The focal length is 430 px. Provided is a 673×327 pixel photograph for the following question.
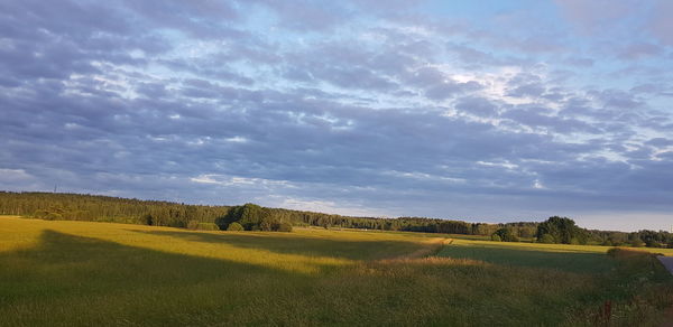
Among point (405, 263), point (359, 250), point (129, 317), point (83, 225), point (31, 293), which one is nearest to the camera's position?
point (129, 317)

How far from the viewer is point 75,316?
11969 millimetres

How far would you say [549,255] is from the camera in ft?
163

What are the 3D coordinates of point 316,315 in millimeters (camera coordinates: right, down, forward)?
(-575, 4456, 12609)

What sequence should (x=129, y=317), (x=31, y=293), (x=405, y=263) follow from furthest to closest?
(x=405, y=263)
(x=31, y=293)
(x=129, y=317)

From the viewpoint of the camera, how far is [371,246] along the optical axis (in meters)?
57.7

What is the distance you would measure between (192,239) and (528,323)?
2001 inches

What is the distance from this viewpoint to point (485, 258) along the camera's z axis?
1671 inches

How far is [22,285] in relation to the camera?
55.7 ft

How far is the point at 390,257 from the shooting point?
3912 cm

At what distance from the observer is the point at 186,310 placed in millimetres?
13047

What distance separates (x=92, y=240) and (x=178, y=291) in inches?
1237

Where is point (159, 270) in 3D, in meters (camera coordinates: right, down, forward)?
(-9.38, 5.69, 22.84)

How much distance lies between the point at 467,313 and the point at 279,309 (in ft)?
18.4

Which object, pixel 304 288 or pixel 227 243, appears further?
pixel 227 243

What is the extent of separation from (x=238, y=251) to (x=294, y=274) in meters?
17.0

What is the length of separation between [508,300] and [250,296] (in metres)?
9.13

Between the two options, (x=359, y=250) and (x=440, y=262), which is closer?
(x=440, y=262)

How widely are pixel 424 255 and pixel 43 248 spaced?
31251 millimetres

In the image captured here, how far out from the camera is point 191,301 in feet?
46.7

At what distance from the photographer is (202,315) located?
40.7 ft

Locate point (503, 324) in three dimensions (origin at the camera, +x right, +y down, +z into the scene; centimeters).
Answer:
(471, 455, 1215)
